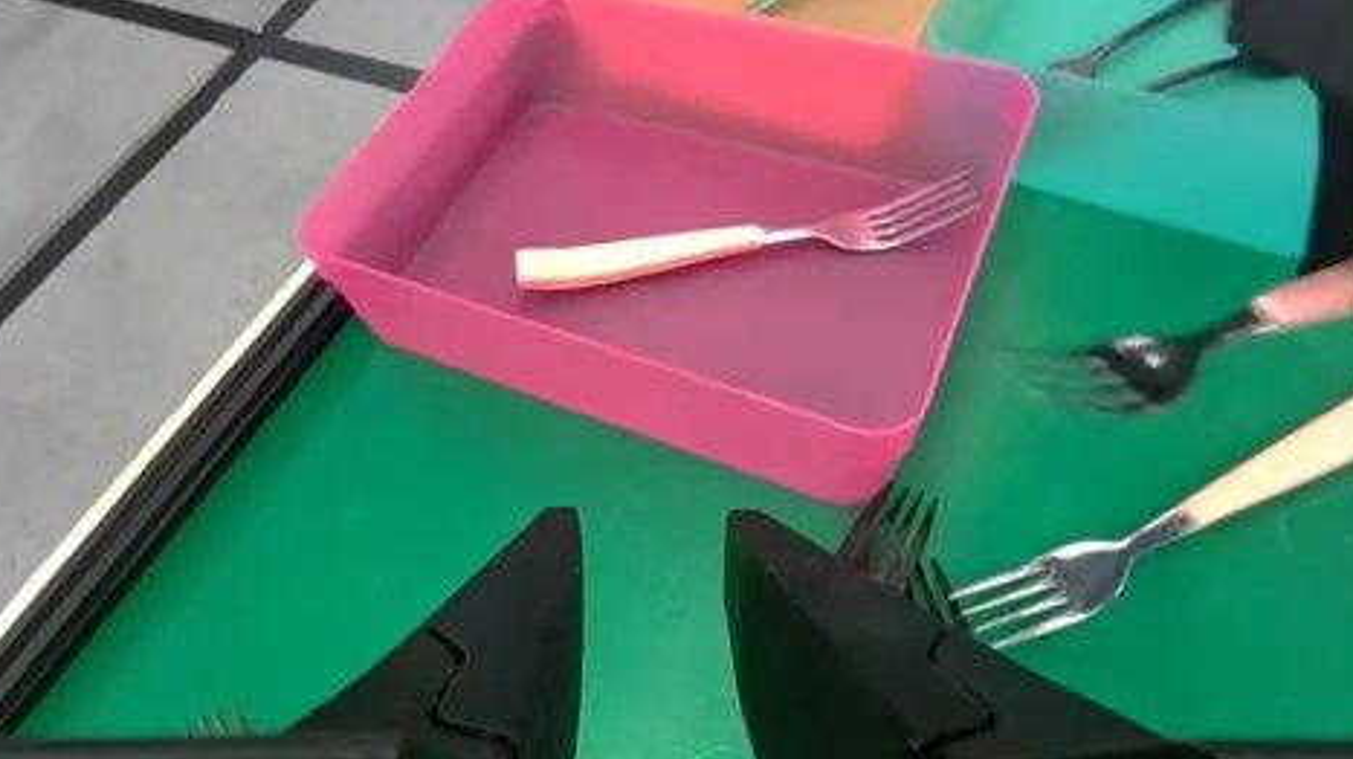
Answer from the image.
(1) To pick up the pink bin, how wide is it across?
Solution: 260 millimeters
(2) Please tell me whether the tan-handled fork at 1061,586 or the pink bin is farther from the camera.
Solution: The pink bin
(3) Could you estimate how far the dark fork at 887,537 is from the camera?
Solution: 340 millimeters
